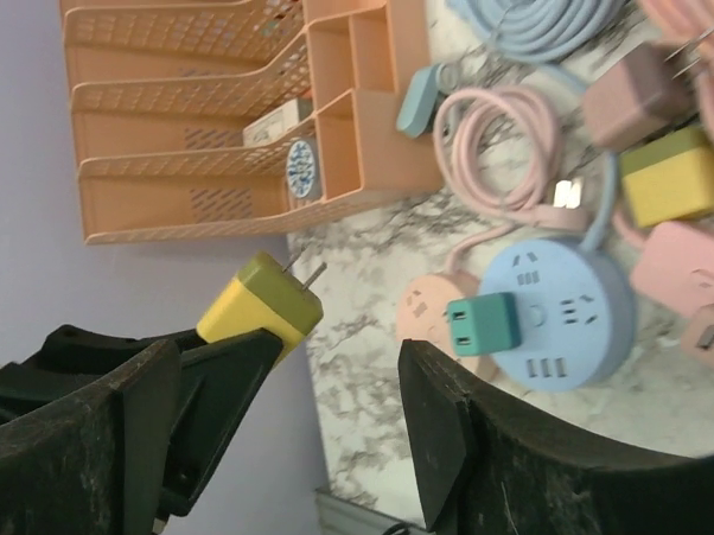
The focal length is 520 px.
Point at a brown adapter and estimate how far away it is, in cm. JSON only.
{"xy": [637, 100], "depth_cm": 27.0}
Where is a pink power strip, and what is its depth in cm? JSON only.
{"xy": [700, 267], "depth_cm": 26.6}
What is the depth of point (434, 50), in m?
0.455
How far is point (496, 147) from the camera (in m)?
0.407
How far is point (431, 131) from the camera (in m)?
0.450
